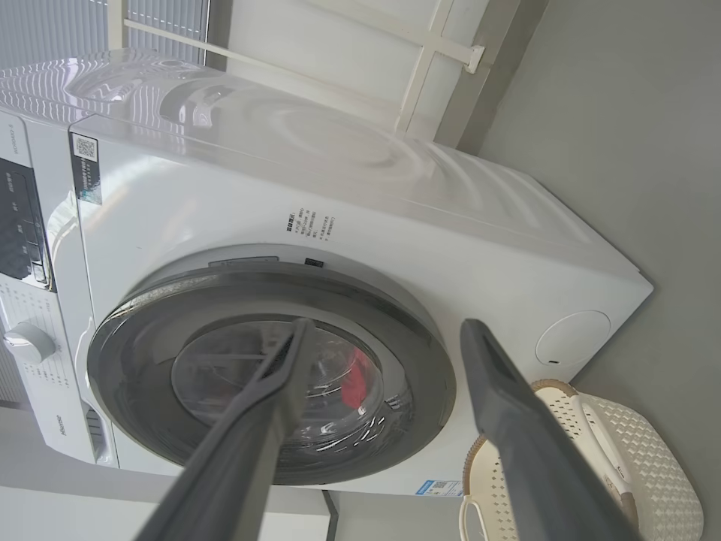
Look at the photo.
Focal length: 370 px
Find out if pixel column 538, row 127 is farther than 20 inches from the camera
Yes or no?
yes

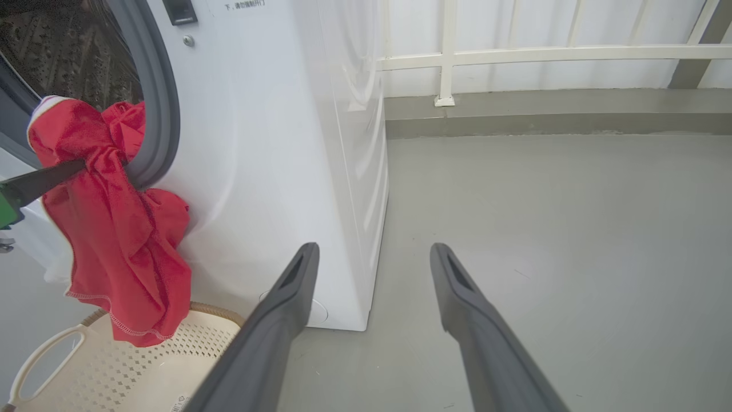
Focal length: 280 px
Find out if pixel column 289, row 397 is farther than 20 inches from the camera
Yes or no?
no

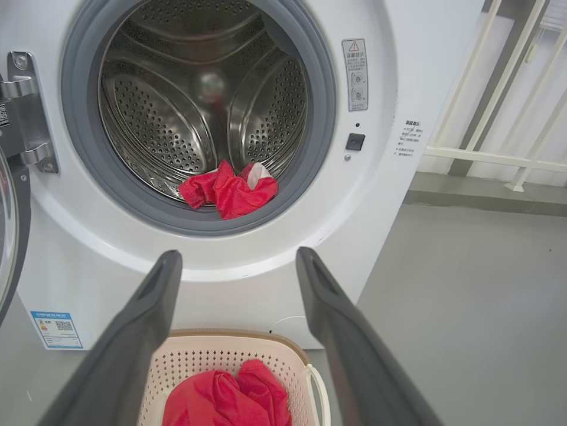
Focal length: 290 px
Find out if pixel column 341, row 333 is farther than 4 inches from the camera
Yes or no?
no

